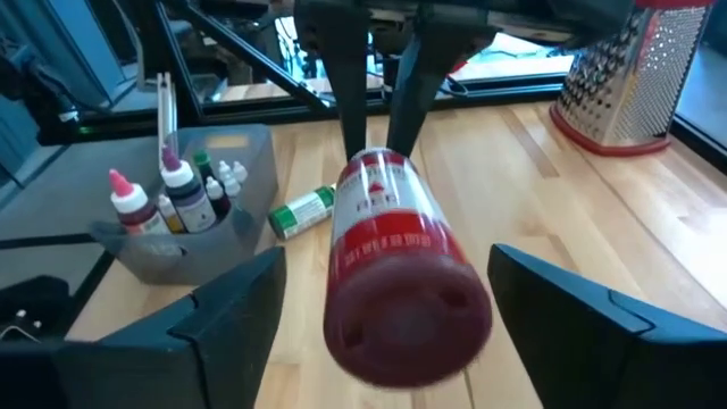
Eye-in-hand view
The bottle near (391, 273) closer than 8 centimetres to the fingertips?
Yes
